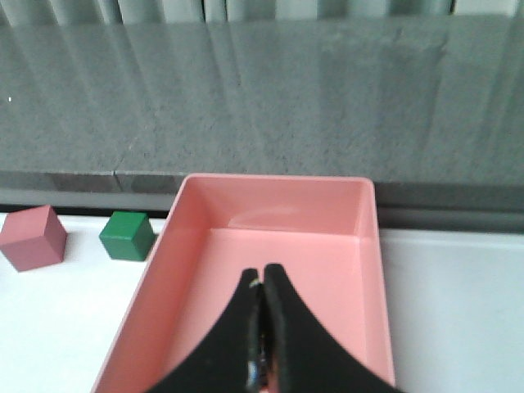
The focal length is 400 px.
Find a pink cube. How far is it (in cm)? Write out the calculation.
Position in the image: (33, 237)
Edge pixels: (26, 209), (39, 267)
Size in the image = sqrt((39 - 26)**2 + (267 - 209)**2) = 59 px
True size ~ 8.1 cm
Distance from the camera = focal length * true size / size in the image = 400 * 8.1 / 59 = 54.9 cm
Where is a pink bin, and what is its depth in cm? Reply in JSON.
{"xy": [232, 223], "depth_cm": 57.2}
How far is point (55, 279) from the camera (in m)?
0.547
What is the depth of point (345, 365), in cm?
6.7
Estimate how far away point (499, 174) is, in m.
0.496
